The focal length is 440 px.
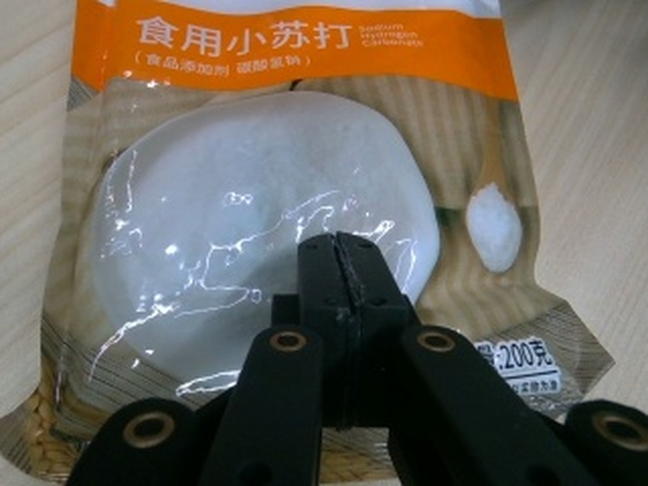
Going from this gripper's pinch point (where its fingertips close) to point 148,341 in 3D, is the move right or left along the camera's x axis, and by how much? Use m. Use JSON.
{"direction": "left", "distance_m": 0.038}

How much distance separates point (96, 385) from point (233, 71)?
0.101 m

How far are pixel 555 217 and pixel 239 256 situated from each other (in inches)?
4.37

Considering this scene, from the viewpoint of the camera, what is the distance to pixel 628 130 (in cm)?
16.8

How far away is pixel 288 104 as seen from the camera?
0.128 m

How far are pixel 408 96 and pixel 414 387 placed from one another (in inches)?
3.82

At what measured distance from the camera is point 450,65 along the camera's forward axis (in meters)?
0.146

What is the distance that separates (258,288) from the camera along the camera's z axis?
0.091 metres

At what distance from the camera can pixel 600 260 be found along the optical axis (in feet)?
0.480

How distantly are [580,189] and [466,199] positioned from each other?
0.178ft

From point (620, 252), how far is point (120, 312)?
0.153m

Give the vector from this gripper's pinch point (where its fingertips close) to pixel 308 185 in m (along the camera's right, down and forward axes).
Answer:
(-0.007, -0.021, 0.001)

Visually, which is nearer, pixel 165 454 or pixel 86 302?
pixel 165 454

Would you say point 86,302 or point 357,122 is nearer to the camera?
point 86,302

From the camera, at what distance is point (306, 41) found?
0.478 ft

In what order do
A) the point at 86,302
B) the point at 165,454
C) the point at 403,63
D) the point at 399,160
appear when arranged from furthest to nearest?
the point at 403,63 → the point at 399,160 → the point at 86,302 → the point at 165,454

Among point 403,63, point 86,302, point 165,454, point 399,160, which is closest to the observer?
point 165,454

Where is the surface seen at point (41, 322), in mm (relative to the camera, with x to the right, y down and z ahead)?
(-69, 20, 102)

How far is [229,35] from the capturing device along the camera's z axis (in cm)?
14.6

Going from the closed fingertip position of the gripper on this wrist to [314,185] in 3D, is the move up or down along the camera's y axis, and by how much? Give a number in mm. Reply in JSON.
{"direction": "up", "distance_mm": 21}

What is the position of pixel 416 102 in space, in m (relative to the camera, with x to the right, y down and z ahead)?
(0.028, -0.043, 0.135)

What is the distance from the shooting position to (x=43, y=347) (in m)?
0.100

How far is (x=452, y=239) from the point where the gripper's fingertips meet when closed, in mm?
33

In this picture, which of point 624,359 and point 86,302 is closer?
point 86,302

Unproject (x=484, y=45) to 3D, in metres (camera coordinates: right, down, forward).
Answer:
(0.056, -0.069, 0.156)

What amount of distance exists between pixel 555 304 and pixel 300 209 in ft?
0.278

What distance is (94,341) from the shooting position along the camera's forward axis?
96 mm
